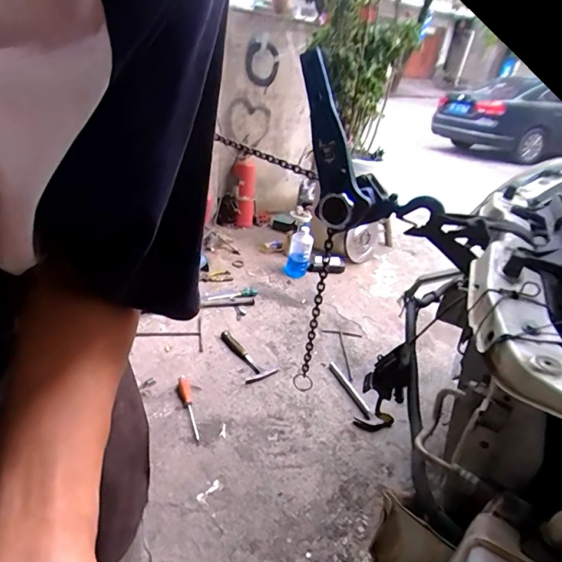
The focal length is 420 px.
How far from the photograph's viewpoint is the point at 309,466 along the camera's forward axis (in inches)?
50.36

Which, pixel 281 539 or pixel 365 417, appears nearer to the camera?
pixel 281 539

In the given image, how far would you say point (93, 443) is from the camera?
25.1 centimetres

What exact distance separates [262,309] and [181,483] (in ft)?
3.387

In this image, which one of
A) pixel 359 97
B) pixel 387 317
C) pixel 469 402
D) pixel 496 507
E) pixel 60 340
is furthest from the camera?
pixel 387 317

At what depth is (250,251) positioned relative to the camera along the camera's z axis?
9.271 ft

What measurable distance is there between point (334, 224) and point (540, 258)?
14.01 inches

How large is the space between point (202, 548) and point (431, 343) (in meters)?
1.340

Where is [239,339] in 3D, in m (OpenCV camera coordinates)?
(-0.181, 0.253, 1.813)

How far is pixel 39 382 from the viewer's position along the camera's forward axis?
0.845 ft

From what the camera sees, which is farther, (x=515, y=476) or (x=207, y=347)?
(x=207, y=347)

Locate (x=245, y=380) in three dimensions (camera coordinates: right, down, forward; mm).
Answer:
(-134, 382, 1592)

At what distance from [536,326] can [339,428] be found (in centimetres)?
108.4

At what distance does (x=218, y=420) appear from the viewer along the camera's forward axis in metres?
1.385

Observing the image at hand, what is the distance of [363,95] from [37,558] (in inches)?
85.42

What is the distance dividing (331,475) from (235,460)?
11.55 inches

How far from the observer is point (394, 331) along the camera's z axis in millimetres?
2135

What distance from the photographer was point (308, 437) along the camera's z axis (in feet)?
4.551

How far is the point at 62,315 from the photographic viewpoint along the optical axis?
11.43 inches

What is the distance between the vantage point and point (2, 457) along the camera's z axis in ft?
0.753

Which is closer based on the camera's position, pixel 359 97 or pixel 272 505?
pixel 272 505

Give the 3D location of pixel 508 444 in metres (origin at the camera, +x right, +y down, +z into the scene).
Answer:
(0.274, 0.197, 0.500)

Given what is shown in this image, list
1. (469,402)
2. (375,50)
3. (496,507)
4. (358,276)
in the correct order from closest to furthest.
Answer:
(496,507) < (469,402) < (375,50) < (358,276)
